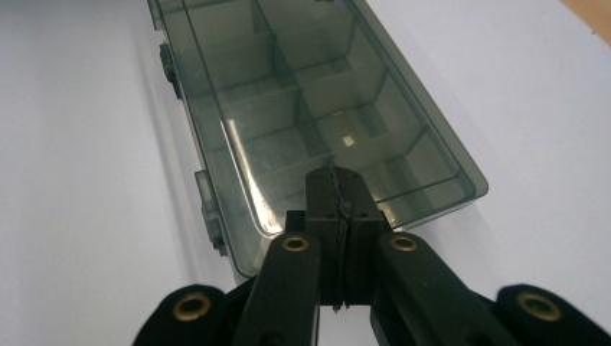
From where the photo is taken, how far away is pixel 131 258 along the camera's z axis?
0.588 ft

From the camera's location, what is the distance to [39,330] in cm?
16.1

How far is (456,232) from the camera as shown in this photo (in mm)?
199

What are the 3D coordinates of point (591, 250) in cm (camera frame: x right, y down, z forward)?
(18.2, 4.9, 19.8)

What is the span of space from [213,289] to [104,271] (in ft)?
0.499

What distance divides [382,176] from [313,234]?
0.141m

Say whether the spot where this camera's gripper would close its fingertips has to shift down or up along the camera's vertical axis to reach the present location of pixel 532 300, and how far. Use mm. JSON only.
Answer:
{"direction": "down", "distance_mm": 17}

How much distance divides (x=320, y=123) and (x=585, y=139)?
7.90 inches

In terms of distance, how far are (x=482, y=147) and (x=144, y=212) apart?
0.765 ft

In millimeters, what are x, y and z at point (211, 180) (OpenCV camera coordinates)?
(-46, 4, 155)

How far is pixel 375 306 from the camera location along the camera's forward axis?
0.076m

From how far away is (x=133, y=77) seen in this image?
23.3cm

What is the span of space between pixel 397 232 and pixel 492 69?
248 millimetres

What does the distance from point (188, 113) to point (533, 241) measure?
0.227 meters

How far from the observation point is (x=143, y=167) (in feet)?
0.667

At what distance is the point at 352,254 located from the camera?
0.079m

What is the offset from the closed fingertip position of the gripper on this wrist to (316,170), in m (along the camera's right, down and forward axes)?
(-0.005, -0.007, 0.002)

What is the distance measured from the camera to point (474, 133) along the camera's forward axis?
231 millimetres

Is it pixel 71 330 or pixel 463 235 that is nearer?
pixel 71 330

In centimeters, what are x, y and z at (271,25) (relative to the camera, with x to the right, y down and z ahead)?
(-2.2, -9.8, 20.8)

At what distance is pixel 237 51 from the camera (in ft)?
0.675

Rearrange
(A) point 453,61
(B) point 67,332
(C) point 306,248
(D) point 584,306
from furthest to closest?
(A) point 453,61, (D) point 584,306, (B) point 67,332, (C) point 306,248

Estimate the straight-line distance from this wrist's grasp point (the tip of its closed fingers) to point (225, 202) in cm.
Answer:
6.2

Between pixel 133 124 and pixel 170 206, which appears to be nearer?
pixel 170 206

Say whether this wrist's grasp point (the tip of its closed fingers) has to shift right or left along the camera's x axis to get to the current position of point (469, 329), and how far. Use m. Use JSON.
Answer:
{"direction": "right", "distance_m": 0.017}

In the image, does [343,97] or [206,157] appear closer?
[206,157]

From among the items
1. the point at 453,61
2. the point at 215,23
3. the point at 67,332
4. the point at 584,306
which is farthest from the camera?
the point at 453,61
